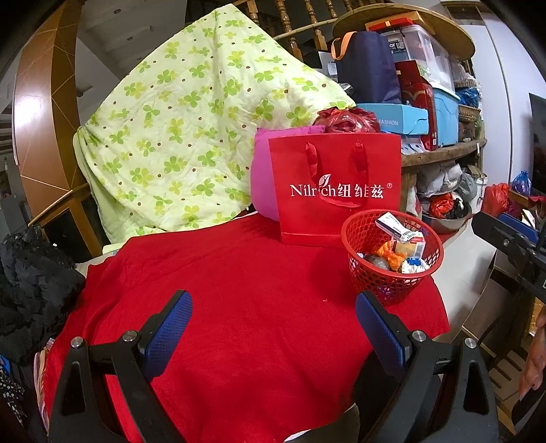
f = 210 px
> Need depth of point (439, 228) from the camera. I need it in millimetres. Digits only.
1121
> Please compare point (329, 166) and point (431, 151) and say which is nearer to the camera.
point (329, 166)
> Tell me the distance from the viewpoint to point (245, 301). I need it in millimetres. Digits only.
496
> quick q: point (283, 90) under 1700 millimeters from the cam? Answer yes or no.
Yes
> what depth is point (210, 186) at
I need it in millimetres. Digits only.
1068
> What's the camera's distance to point (171, 279) (millimetres)? Digits only.
634
> how far apart point (439, 228) and point (431, 151)
I need it in millimetres. Digits only.
738
